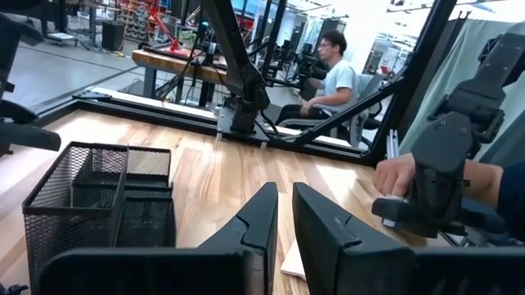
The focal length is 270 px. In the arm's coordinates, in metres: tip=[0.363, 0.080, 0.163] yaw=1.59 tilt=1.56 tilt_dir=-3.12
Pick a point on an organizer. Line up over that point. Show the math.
Organizer: at (84, 220)
Going straight down, the gripper lands: below the image
Error right in the image ≈ -0.128 m
Error up in the image ≈ 0.072 m
Image right, in the arm's axes = (cos(yaw), sin(yaw)) = (cos(1.59), sin(1.59)) = (-0.019, 1.000)
Image up, in the arm's axes = (-sin(yaw), cos(yaw)) = (-1.000, -0.019)
Move = error right · image right + error up · image up = -0.128 · (-0.019, 1.000) + 0.072 · (-1.000, -0.019) = (-0.070, -0.129) m
Target = tip + move = (0.363, 0.080) + (-0.070, -0.129) = (0.293, -0.049) m
Length of the move = √((-0.070)² + (-0.129)²) = 0.147 m
Already lined up (within 0.02 m)? 0.147 ≥ 0.02, so no
